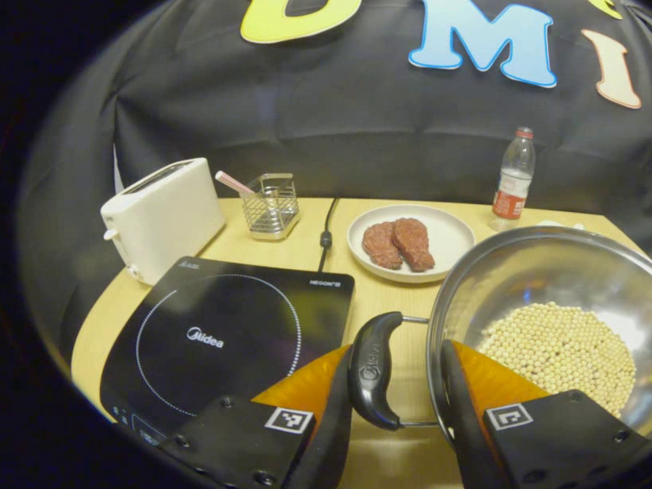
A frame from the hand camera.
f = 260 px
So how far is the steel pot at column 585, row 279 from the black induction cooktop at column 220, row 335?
408 mm.

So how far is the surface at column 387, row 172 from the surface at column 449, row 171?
142 mm.

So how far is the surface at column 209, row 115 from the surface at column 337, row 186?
411 mm.

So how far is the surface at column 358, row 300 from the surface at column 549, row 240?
251 mm.

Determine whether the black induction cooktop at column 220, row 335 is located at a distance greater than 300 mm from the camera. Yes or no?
No.

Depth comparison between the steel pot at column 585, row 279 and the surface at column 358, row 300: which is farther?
The surface at column 358, row 300.

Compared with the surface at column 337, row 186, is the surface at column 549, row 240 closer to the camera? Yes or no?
Yes.

